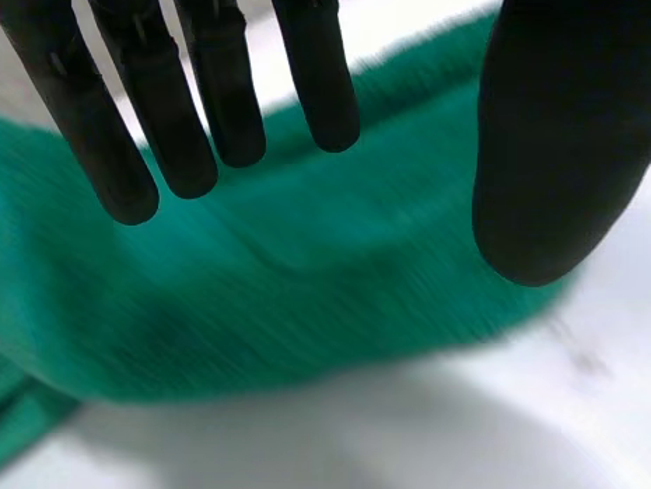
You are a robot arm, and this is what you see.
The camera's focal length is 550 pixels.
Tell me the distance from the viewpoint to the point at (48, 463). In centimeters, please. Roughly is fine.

I'd say 20 cm.

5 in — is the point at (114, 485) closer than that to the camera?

no

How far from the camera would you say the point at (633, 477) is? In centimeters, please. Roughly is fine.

The camera is 14 cm from the point at (633, 477).

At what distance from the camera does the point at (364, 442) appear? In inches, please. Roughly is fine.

7 in, roughly.

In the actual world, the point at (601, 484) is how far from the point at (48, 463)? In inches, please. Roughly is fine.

My estimate is 7 in.

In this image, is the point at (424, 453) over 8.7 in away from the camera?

no

